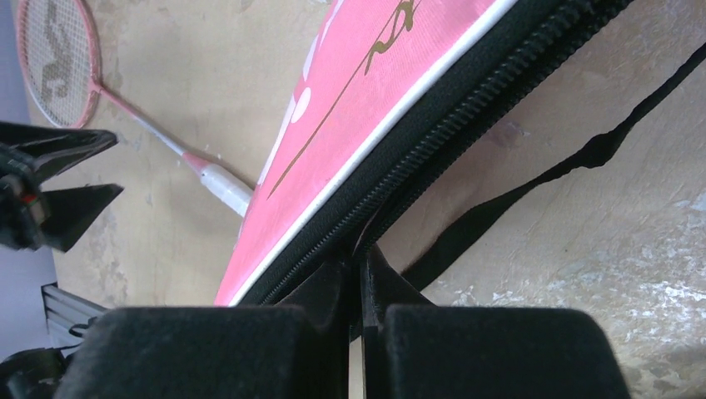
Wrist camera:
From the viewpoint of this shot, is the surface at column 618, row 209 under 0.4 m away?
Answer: Yes.
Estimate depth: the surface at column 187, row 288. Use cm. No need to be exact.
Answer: 43 cm.
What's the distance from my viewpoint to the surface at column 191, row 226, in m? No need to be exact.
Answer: 0.41 m.
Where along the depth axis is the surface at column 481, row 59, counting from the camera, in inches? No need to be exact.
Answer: 3 in.
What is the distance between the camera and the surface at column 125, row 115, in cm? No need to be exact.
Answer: 45 cm.
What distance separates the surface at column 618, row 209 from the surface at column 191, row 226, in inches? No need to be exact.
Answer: 16 in.
